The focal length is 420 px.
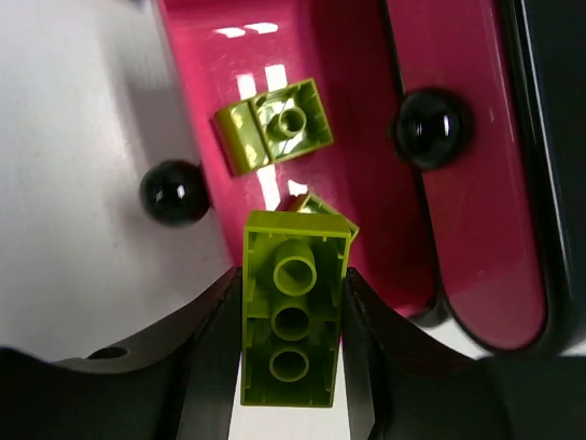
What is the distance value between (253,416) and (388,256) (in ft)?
0.496

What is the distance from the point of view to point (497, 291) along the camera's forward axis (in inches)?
6.19

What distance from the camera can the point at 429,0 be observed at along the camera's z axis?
0.152m

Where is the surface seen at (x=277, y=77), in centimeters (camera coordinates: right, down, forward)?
(-0.8, -7.2, 21.5)

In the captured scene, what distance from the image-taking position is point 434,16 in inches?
5.96

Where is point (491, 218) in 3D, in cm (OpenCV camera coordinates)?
(7.2, -0.1, 15.0)

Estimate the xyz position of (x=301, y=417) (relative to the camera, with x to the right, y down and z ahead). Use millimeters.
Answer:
(6, 142, 299)

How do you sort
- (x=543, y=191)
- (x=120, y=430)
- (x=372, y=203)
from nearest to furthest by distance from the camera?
(x=120, y=430) → (x=543, y=191) → (x=372, y=203)

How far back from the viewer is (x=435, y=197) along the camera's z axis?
0.174 m

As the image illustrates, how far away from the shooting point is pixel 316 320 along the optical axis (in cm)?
13.6

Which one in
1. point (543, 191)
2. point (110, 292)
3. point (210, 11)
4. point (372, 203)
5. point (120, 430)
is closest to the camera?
point (120, 430)

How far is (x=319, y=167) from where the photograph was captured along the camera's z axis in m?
0.223

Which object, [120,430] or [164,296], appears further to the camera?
[164,296]

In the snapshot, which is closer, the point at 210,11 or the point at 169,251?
the point at 210,11

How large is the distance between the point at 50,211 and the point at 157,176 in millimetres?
104

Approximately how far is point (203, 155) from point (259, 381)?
0.091 metres

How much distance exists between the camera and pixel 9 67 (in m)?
0.236

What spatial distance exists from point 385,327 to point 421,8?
0.409 ft

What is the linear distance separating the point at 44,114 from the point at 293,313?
0.637 ft

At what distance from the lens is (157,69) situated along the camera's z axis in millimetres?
263

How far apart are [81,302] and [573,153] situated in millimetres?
254

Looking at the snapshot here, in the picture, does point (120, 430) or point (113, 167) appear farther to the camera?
point (113, 167)

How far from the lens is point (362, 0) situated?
0.199 metres
